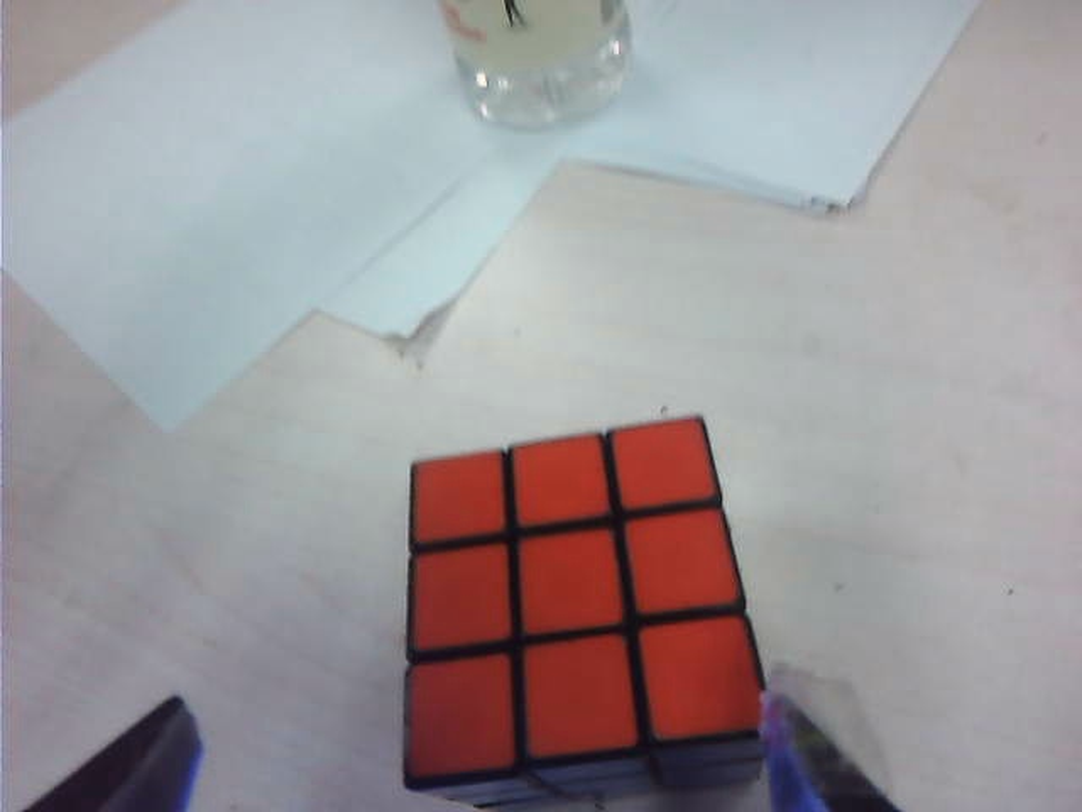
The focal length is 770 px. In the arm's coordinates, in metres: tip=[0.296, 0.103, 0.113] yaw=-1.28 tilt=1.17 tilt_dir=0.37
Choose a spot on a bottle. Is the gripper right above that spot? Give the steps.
Bottle: at (543, 63)
Where the gripper would land: (521, 747)
Error right in the image: about -0.007 m (measured in the arm's xy plane; from this camera angle, the point appears right of the landing spot)
Error up in the image: about 0.215 m
Image right, in the arm's axes = (cos(yaw), sin(yaw)) = (cos(-1.28), sin(-1.28)) = (0.287, -0.958)
Image up, in the arm's axes = (-sin(yaw), cos(yaw)) = (0.958, 0.287)
Move = error right * image right + error up * image up = -0.007 * (0.287, -0.958) + 0.215 * (0.958, 0.287) = (0.204, 0.068) m
New position = tip + move = (0.296, 0.103) + (0.204, 0.068) = (0.500, 0.171) m
Length of the move = sqrt(0.204^2 + 0.068^2) = 0.215 m
Lined up (within 0.02 m)? 0.215 >= 0.02, so no
